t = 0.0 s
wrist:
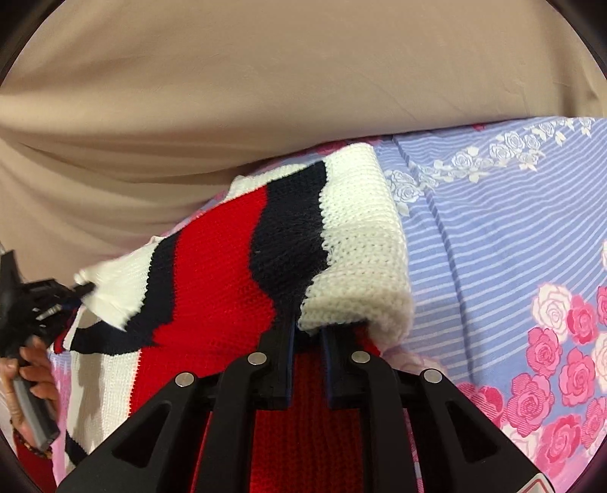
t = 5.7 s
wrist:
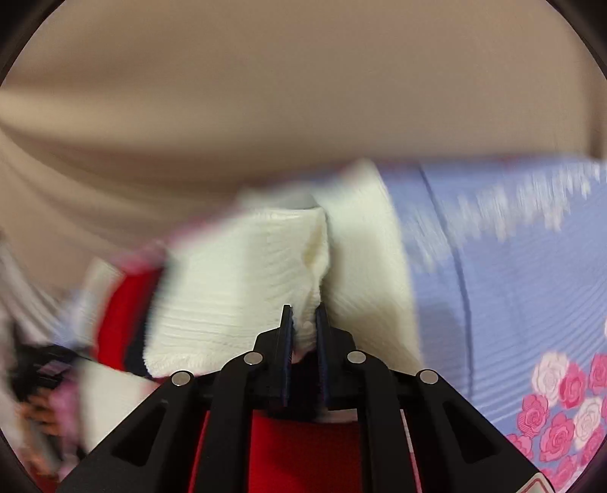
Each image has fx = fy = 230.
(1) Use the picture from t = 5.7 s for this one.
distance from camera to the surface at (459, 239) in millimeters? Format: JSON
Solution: {"estimate_mm": 143}
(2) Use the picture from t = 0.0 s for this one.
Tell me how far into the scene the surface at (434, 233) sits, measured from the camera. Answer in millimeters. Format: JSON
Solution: {"estimate_mm": 145}
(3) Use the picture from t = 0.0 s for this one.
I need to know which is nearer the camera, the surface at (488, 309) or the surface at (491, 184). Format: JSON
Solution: {"estimate": "surface at (488, 309)"}
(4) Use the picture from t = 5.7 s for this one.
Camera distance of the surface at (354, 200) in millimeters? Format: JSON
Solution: {"estimate_mm": 179}
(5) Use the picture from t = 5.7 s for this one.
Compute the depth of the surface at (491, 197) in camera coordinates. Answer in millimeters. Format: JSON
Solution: {"estimate_mm": 144}
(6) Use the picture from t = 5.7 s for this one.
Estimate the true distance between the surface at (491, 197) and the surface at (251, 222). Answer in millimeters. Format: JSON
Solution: {"estimate_mm": 209}
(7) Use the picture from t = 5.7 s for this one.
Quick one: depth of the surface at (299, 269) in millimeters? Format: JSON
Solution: {"estimate_mm": 150}
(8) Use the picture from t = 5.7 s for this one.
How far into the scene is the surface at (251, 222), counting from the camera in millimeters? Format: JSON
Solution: {"estimate_mm": 199}
